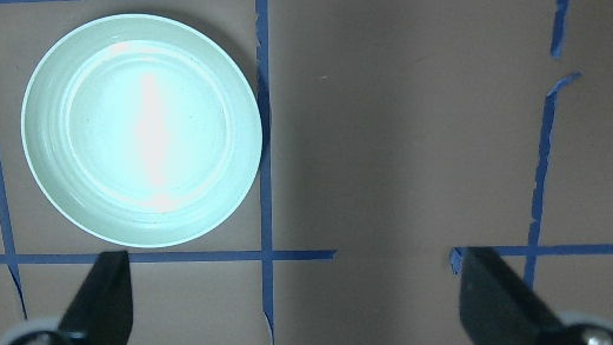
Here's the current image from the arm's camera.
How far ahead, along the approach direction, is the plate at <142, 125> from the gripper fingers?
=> roughly 31.0 cm
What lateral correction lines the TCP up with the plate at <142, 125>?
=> 11.4 cm to the left
